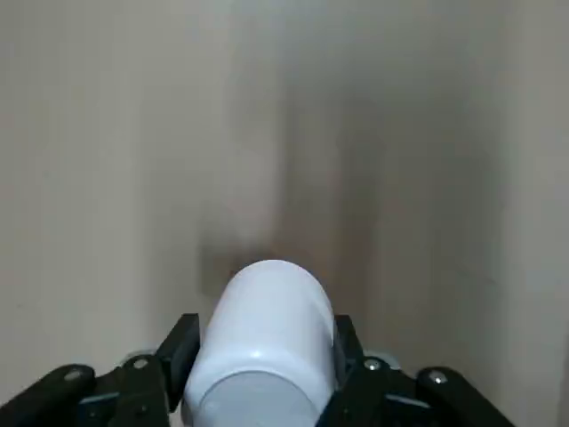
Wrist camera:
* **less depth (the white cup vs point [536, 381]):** the white cup
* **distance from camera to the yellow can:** no yellow can in view
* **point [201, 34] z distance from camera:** 0.21 meters
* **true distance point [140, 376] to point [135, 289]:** 0.13 meters
